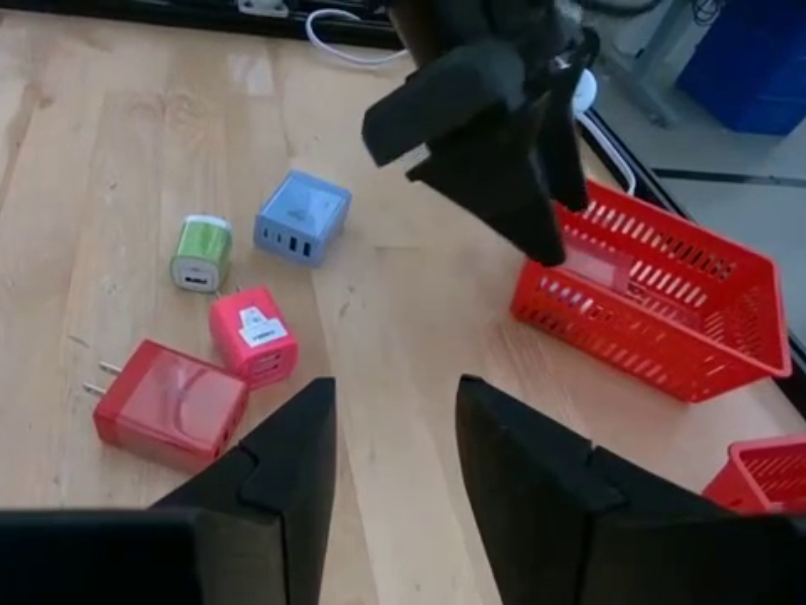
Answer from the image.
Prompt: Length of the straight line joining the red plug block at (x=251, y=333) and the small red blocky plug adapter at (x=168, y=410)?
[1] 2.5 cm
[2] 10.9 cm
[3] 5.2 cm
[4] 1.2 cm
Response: [3]

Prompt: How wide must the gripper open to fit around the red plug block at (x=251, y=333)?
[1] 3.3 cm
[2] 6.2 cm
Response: [1]

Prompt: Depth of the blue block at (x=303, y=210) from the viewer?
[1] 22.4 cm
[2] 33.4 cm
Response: [2]

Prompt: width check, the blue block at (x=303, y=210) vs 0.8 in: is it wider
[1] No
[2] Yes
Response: [2]

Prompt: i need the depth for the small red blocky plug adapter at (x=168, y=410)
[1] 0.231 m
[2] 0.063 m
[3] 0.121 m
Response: [1]

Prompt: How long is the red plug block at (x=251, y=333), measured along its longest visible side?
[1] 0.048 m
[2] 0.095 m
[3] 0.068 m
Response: [1]

